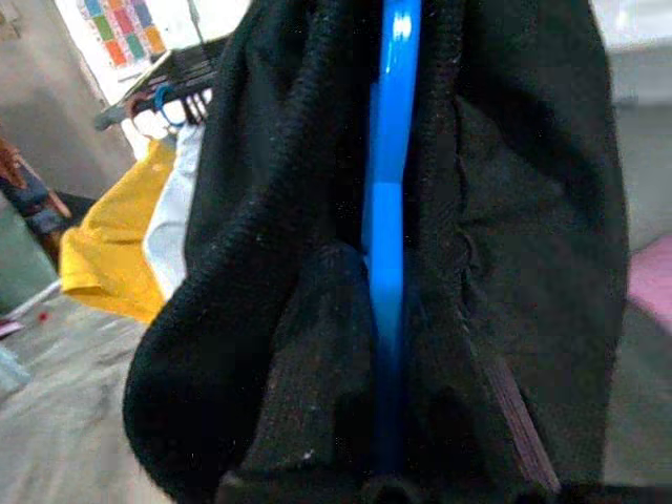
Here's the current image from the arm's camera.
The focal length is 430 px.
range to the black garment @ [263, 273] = 8.2 centimeters
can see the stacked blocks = no
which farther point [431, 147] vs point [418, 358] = point [431, 147]
